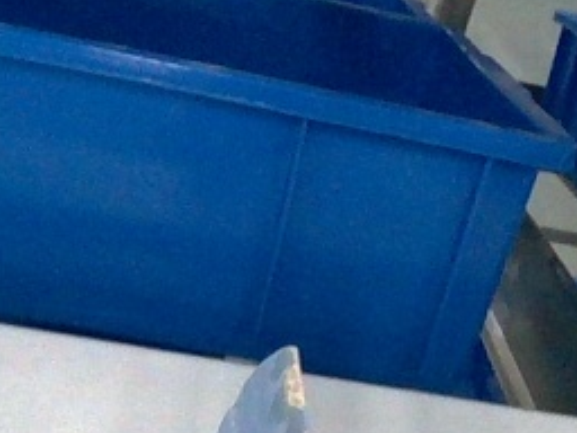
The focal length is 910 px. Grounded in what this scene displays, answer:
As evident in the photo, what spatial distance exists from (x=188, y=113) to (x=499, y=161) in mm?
166

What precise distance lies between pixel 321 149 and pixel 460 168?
0.247 ft

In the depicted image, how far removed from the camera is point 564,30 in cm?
107.7

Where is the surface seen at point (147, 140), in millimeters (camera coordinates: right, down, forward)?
(-73, -39, 470)

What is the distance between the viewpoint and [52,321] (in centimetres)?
51.6

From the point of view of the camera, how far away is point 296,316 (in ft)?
1.697

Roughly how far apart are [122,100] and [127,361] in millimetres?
131

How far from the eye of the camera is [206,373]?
1.442 feet

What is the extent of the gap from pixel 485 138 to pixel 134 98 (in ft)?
0.593

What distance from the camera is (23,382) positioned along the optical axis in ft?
1.375

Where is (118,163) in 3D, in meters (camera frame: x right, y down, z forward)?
(-0.089, -0.028, 0.475)

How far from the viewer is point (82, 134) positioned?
18.42 inches

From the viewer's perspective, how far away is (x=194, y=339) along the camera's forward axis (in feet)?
1.709

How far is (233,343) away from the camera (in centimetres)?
52.2

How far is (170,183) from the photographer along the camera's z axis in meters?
0.481

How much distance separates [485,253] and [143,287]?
0.192 m

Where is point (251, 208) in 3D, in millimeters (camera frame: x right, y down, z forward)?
(-20, -5, 487)
